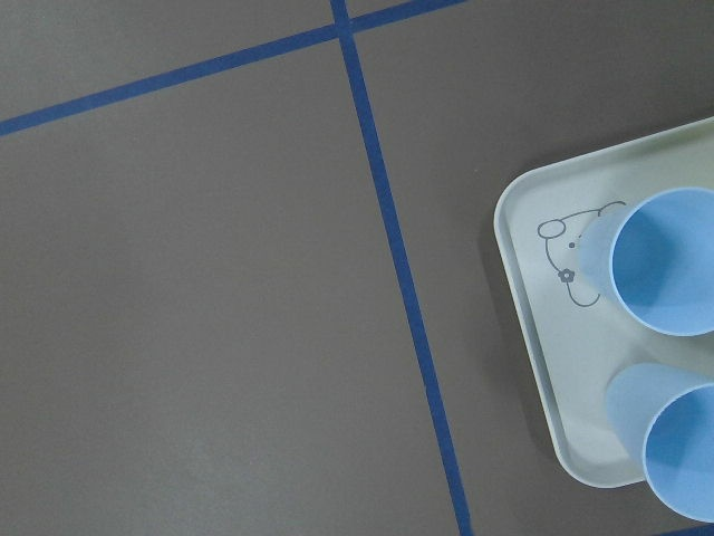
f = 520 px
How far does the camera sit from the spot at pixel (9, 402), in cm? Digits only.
39.3
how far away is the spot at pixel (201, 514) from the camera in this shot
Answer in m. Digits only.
0.388
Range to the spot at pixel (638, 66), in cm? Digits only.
33.8
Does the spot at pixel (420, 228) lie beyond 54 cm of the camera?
Nope
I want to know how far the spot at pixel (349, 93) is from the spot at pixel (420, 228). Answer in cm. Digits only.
10.4
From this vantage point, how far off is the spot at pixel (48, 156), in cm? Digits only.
37.4
